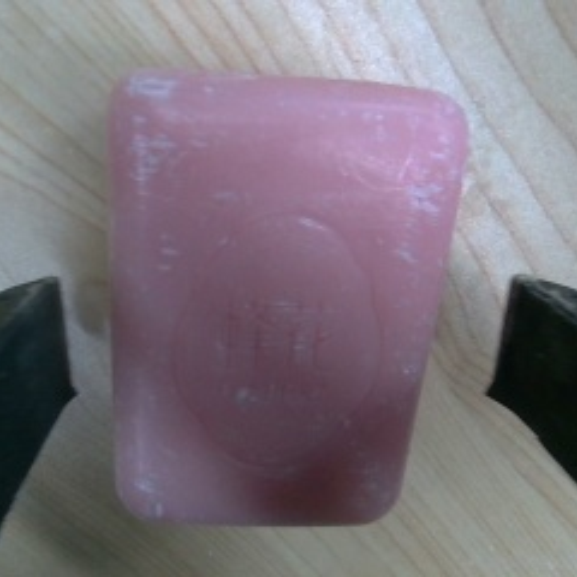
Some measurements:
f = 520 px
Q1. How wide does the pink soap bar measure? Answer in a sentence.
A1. The pink soap bar is roughly 0.041 m across.

